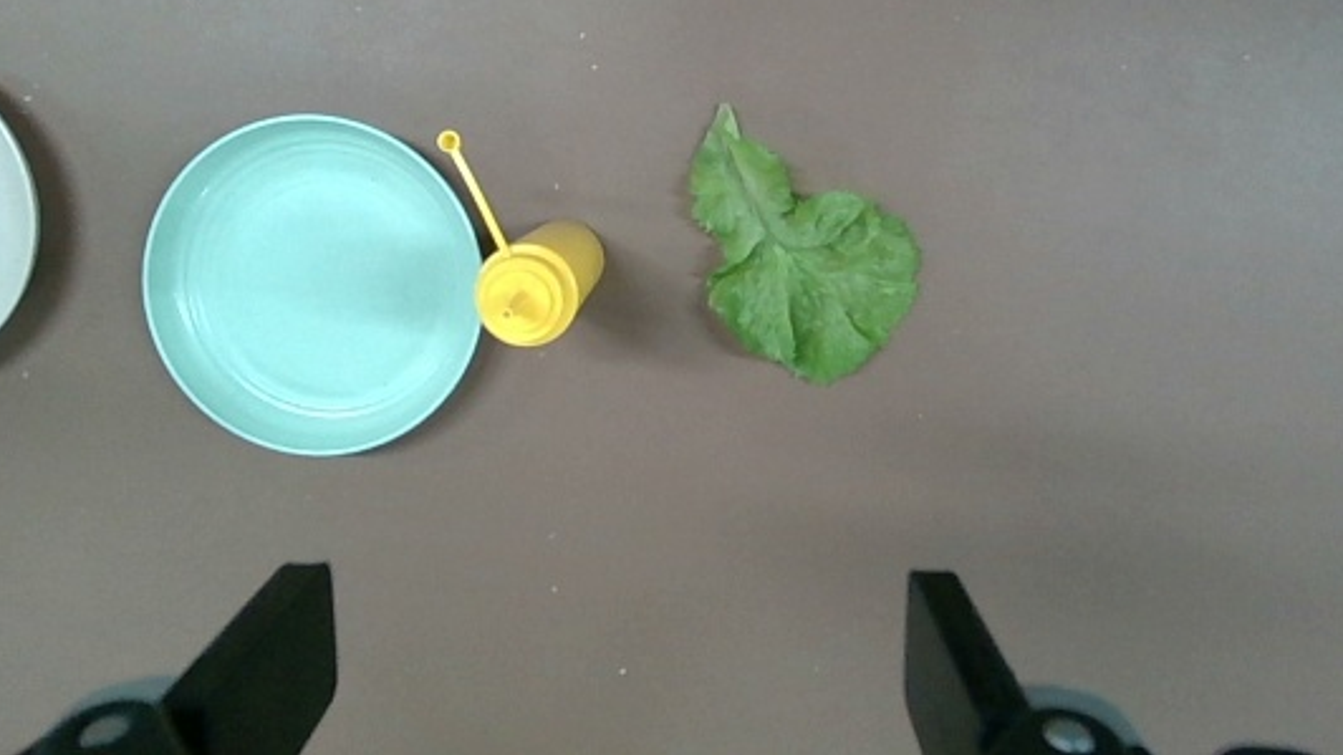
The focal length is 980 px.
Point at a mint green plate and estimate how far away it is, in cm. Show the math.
Position in the image: (314, 251)
Edges: (311, 117), (311, 453)
Apparent span = 453 - 117 = 336 px
Physical span ≈ 19.6 cm
Depth = focal length · physical span / apparent span = 980 · 19.6 / 336 = 57.2 cm
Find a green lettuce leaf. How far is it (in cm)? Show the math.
Position in the image: (814, 289)
Edges: (691, 198), (892, 329)
Apparent span = √((892 - 691)² + (329 - 198)²) = 240 px
Physical span ≈ 14.3 cm
Depth = focal length · physical span / apparent span = 980 · 14.3 / 240 = 58.4 cm
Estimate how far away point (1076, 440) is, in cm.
59.6
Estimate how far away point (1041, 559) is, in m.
0.602
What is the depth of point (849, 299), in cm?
57.6
